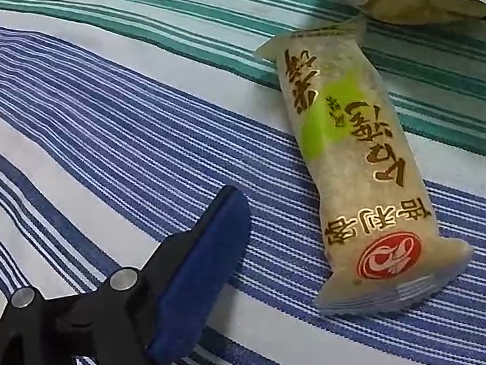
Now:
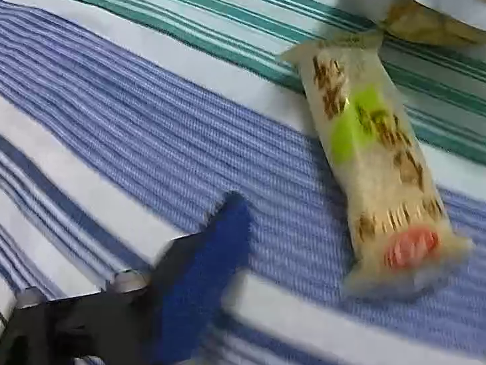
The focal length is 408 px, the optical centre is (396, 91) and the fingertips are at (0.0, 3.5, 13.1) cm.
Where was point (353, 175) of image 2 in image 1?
[322, 174]
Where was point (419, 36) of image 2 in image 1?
[405, 17]
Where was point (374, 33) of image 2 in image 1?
[356, 19]
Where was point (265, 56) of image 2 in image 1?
[246, 55]
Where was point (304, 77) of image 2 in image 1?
[280, 72]
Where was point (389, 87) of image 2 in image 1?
[372, 75]
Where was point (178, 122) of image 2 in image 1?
[161, 130]
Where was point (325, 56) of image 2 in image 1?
[297, 48]
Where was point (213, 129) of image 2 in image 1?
[194, 134]
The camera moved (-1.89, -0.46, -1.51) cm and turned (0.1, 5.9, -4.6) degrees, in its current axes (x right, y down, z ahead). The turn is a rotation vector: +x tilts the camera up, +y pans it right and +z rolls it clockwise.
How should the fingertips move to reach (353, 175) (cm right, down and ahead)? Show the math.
In image 1: (322, 174)
Lens distortion: small
Without the rotation = (322, 174) rotated by (-0.1, -5.9, 4.6) degrees = (271, 169)
Shift in x = 271 - 353 = -82 px
Pixels from centre = 271 - 396 = -125 px
Depth = (focal length * move right - pixels from centre * move ahead) / shift = (408 * (-1.89) - (-125) * (-1.51)) / (-82) = (-771.12 - 188.75) / (-82) = -959.87 / (-82) = 11.7 cm
Right of the camera = (x - centre x) * depth / focal length = (353 - 396) * 11.7 / 408 = -1.2 cm
Down from the camera = (y - centre y) * depth / focal length = (175 - 91) * 11.7 / 408 = 2.4 cm
Offset = (right, down, depth) - fingertips = (-1.2, 2.4, 11.7) - (0.0, 3.5, 13.1) = (-1.2, -1.1, -1.4) cm
Between the fingers? maybe
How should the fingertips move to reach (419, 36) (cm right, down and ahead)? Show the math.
In image 1: (405, 17)
Lens distortion: small
Without the rotation = (405, 17) rotated by (-0.1, -5.9, 4.6) degrees = (369, 17)
Shift in x = 369 - 419 = -50 px
Pixels from centre = 369 - 396 = -27 px
Depth = (focal length * move right - pixels from centre * move ahead) / shift = (408 * (-1.89) - (-27) * (-1.51)) / (-50) = (-771.12 - 40.77) / (-50) = -811.89 / (-50) = 16.2 cm
Right of the camera = (x - centre x) * depth / focal length = (419 - 396) * 16.2 / 408 = 0.9 cm
Down from the camera = (y - centre y) * depth / focal length = (36 - 91) * 16.2 / 408 = -2.2 cm
Offset = (right, down, depth) - fingertips = (0.9, -2.2, 16.2) - (0.0, 3.5, 13.1) = (0.9, -5.7, 3.1) cm
Between the fingers? no
